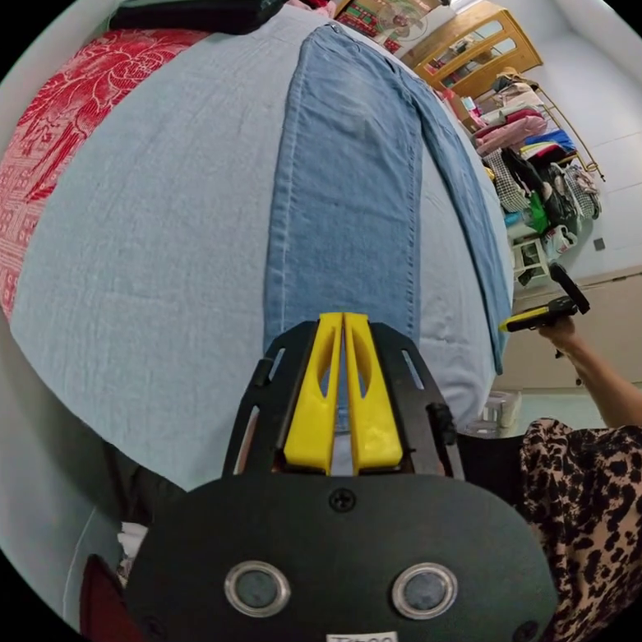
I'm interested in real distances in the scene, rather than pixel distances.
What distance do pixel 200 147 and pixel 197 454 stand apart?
10.65 inches

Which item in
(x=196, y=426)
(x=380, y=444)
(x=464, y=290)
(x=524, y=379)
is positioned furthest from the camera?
(x=524, y=379)

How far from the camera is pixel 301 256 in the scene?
0.694ft

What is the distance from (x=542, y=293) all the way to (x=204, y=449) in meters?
2.45

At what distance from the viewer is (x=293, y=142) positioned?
22.2 centimetres

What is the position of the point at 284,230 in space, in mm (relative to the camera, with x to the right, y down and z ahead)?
(-35, -83, 204)

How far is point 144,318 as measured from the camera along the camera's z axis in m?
0.14

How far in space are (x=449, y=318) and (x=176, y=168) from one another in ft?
1.29

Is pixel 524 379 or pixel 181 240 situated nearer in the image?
pixel 181 240

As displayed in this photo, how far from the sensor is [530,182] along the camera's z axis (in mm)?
994

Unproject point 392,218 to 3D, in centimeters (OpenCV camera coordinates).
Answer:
(9.4, -13.8, 28.4)

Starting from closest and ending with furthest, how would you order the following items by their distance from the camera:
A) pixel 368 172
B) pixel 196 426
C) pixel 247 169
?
pixel 196 426
pixel 247 169
pixel 368 172

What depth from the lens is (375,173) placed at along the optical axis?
281 millimetres

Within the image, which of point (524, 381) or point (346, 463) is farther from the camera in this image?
point (524, 381)

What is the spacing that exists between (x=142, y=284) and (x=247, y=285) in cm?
8.5

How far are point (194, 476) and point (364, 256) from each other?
266 mm

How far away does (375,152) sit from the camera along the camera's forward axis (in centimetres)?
28.3

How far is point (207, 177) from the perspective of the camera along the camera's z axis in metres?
0.18

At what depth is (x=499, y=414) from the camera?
47.04 inches

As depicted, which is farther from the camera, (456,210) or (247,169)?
(456,210)

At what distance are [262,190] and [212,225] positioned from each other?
6.3 cm

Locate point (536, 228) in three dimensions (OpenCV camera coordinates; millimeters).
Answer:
(1642, -718, 1211)

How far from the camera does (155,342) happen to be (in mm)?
146
